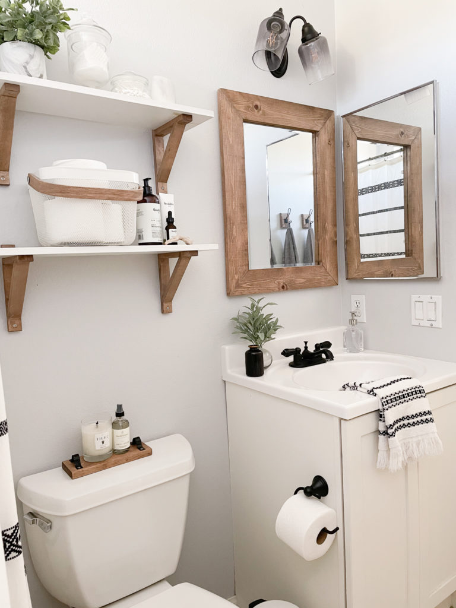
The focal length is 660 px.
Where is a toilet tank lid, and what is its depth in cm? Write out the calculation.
Pixel: (106, 481)
Edge pixels: (24, 503), (193, 455)
Size in the image = √((193 − 24)² + (503 − 455)²) = 176 px
True size ≈ 49.6 cm
Depth = focal length × true size / size in the image = 660 × 49.6 / 176 = 186.0 cm
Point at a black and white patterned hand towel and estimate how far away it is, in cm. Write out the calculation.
Pixel: (402, 421)
Edge pixels: (386, 378), (415, 459)
Size in the image = √((415 − 386)² + (459 − 378)²) = 86 px
True size ≈ 24.9 cm
Depth = focal length × true size / size in the image = 660 × 24.9 / 86 = 191.1 cm
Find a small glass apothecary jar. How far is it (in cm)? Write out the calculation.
Pixel: (89, 53)
Edge pixels: (84, 19), (93, 86)
Size in the image = √((93 − 84)² + (86 − 19)²) = 68 px
True size ≈ 18.8 cm
Depth = focal length × true size / size in the image = 660 × 18.8 / 68 = 182.5 cm
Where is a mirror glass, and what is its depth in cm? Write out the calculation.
Pixel: (395, 181)
Edge pixels: (402, 94), (409, 276)
Size in the image = √((409 − 402)² + (276 − 94)²) = 182 px
True size ≈ 65.4 cm
Depth = focal length × true size / size in the image = 660 × 65.4 / 182 = 237.2 cm
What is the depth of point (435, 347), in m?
2.284
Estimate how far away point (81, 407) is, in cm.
201.3
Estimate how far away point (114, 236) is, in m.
1.813
